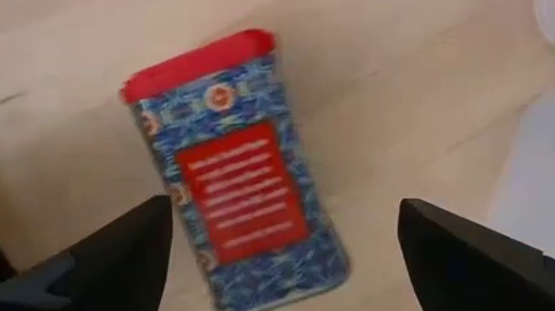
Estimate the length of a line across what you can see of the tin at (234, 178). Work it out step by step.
Actual span ≈ 9.2 cm
Edge pixels: (192, 50), (277, 305)
Span in the image = sqrt((277 - 192)^2 + (305 - 50)^2) = 269 px
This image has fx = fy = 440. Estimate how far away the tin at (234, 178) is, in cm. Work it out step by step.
Distance from the camera = focal length * actual span / span in the image = 440 * 9.2 / 269 = 15.0 cm
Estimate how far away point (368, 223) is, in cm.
19.1
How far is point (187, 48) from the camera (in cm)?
17.5
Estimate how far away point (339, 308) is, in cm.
20.1
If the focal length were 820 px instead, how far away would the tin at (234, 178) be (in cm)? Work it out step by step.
Distance from the camera = focal length * actual span / span in the image = 820 * 9.2 / 269 = 28.0 cm
